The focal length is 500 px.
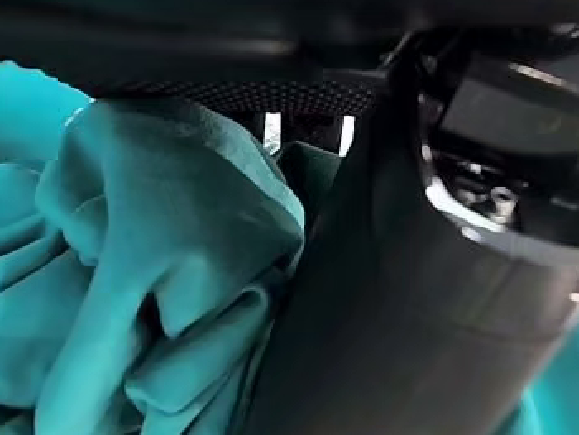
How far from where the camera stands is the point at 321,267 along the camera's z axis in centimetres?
7.5

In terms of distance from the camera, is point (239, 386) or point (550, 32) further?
point (239, 386)

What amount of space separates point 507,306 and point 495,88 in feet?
0.085

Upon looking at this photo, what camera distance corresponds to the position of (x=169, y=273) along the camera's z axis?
7.2 cm

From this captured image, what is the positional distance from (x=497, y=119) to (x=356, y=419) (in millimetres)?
47

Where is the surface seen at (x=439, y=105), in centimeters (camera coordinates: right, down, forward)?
(1.9, -1.4, 6.4)

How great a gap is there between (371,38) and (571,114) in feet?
0.087

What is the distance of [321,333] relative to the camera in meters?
0.073

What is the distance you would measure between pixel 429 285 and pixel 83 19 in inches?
2.03

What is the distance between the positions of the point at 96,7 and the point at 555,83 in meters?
0.053

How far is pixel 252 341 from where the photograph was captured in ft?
0.257

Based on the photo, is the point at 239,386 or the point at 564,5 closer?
the point at 564,5

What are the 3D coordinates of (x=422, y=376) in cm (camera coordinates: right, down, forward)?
(1.8, 2.1, 6.8)

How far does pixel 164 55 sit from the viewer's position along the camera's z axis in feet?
0.217

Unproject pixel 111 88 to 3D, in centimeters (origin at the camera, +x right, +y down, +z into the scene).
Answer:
(-2.6, -1.9, 7.4)

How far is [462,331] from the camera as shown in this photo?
0.207ft

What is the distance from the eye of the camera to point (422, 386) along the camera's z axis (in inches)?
2.72

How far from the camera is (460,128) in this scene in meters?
0.064

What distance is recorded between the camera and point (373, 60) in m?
0.068
